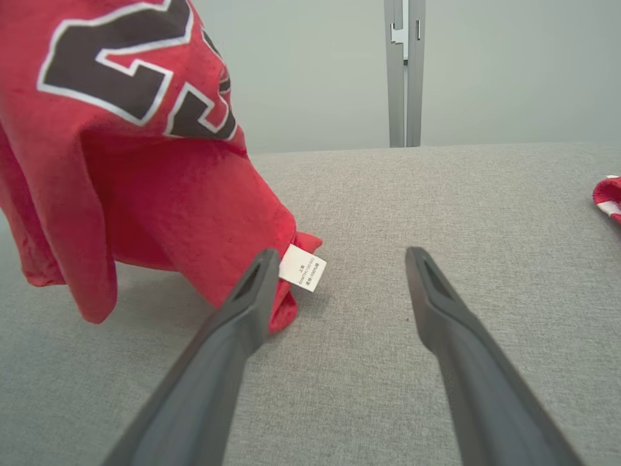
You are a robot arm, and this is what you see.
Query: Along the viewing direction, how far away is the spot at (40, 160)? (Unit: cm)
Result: 12.7 centimetres
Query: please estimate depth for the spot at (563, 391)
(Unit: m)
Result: 0.177 metres
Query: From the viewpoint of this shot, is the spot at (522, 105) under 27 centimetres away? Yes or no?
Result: no
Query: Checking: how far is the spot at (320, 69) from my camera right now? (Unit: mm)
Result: 714 millimetres
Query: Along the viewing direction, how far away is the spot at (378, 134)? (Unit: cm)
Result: 76.9 centimetres
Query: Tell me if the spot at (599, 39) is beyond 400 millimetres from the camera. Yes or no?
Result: yes
